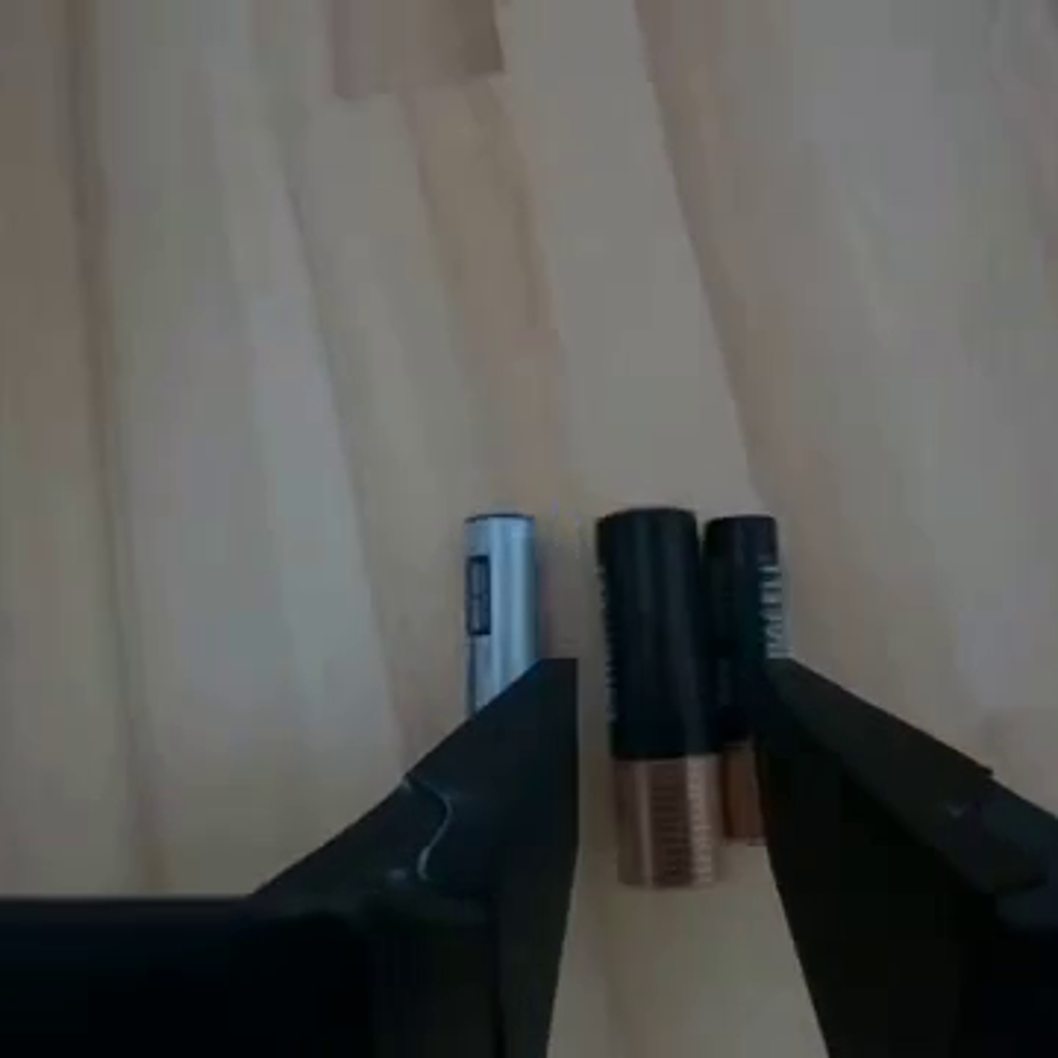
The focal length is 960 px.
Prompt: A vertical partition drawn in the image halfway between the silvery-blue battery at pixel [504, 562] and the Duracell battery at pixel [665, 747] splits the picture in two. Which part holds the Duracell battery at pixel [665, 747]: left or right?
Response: Right

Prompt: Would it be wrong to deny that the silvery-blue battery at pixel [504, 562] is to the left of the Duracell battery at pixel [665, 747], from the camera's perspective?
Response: Yes

